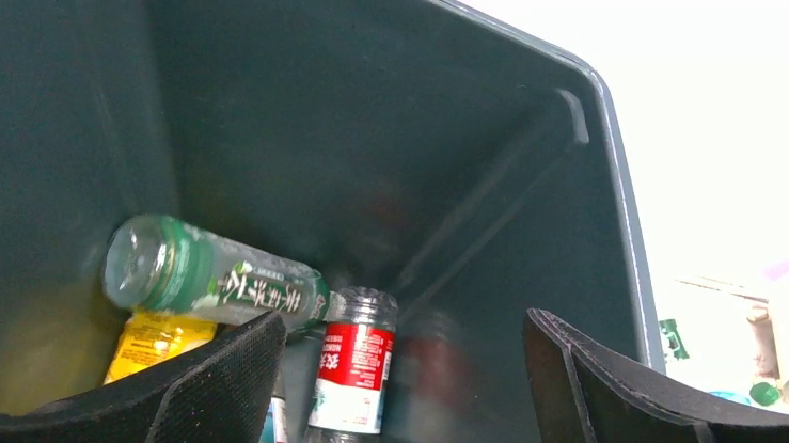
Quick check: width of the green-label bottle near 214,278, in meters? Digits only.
0.059
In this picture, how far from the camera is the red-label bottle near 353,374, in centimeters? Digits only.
36.5
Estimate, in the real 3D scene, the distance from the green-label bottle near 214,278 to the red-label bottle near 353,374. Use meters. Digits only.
0.128
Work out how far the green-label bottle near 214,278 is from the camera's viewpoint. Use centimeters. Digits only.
31.4
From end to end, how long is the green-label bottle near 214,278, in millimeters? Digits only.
166
